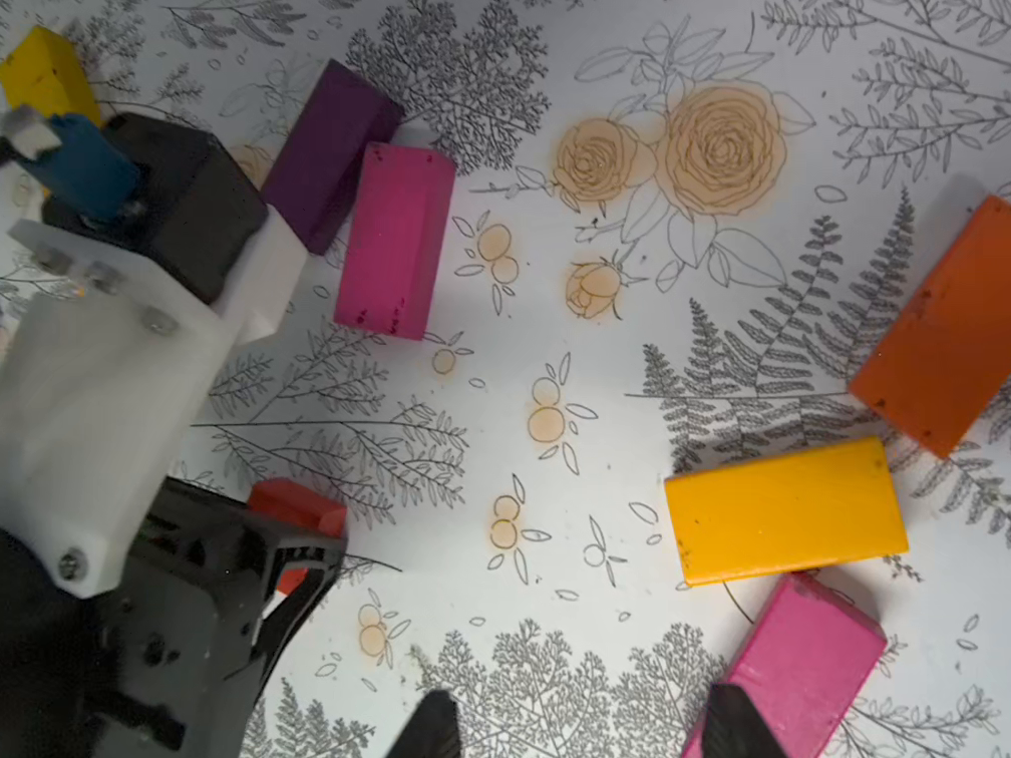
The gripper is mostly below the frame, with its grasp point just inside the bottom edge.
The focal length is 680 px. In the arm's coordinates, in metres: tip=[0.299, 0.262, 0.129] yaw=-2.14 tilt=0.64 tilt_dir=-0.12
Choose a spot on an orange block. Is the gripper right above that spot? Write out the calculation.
Orange block: at (966, 323)
Going straight down, the gripper lands at: (688, 574)
Offset right in the picture ≈ 0.073 m
Offset up in the picture ≈ 0.064 m
Picture right, in the arm's axes = (cos(yaw), sin(yaw)) = (cos(-2.14), sin(-2.14)) = (-0.539, -0.842)
Picture up, in the arm's axes = (-sin(yaw), cos(yaw)) = (0.842, -0.539)
Move = offset right × picture right + offset up × picture up = 0.073 × (-0.539, -0.842) + 0.064 × (0.842, -0.539) = (0.015, -0.096) m
New position = tip + move = (0.299, 0.262) + (0.015, -0.096) = (0.314, 0.166) m
Length of the move = √(0.015² + (-0.096)²) = 0.097 m
Lined up (within 0.02 m)? 0.097 ≥ 0.02, so no
